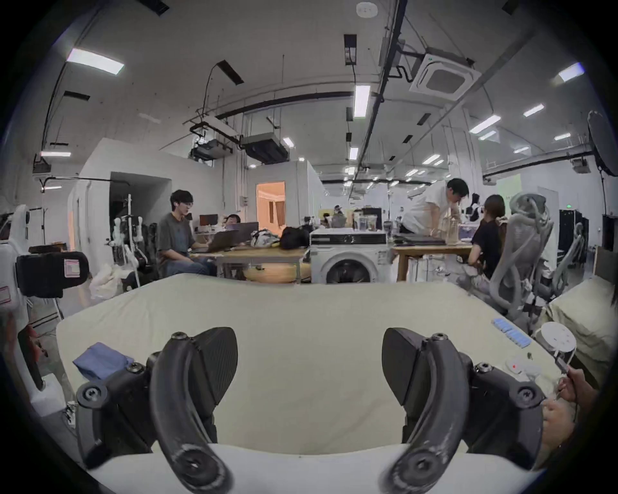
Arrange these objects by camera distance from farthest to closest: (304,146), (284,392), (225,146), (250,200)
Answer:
(304,146) > (250,200) > (225,146) > (284,392)

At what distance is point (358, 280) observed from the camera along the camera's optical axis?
1.416 metres

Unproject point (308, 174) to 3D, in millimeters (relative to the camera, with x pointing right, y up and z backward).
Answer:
(-4, 2658, -6315)

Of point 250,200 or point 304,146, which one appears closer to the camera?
point 250,200

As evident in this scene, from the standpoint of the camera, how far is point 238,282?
1.165 meters

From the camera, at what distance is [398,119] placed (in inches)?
221.39

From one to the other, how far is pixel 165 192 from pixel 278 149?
362.1 cm

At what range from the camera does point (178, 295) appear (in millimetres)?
851

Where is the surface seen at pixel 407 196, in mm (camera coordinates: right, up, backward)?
(4407, 2272, -7261)

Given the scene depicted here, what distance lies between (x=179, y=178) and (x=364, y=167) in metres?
7.513

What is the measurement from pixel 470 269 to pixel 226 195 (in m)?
6.633

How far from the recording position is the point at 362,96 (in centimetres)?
266.2

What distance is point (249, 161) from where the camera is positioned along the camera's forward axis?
6.300 m

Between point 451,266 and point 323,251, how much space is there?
10.373ft

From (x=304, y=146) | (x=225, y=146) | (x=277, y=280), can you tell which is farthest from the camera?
(x=304, y=146)

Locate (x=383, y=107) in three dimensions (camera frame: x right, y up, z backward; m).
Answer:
(2.688, 5.053, -5.021)

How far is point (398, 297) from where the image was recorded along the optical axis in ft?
2.693

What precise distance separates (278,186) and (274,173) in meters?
0.492

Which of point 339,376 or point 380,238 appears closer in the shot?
point 339,376

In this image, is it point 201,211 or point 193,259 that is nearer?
point 193,259

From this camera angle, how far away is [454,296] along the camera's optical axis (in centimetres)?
73.5

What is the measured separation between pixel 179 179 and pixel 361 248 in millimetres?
5375

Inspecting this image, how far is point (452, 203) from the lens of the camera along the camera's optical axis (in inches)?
56.61
